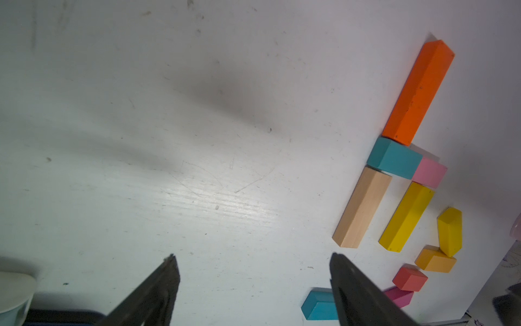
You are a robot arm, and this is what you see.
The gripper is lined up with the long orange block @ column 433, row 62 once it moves sixteen centimetres to the right and nine centimetres up.
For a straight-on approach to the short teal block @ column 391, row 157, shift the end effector fourteen centimetres to the right and one centimetre up.
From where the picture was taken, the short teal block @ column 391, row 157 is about nineteen centimetres away.
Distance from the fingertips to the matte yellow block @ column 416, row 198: twenty-four centimetres.
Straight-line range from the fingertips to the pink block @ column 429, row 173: twenty-five centimetres.
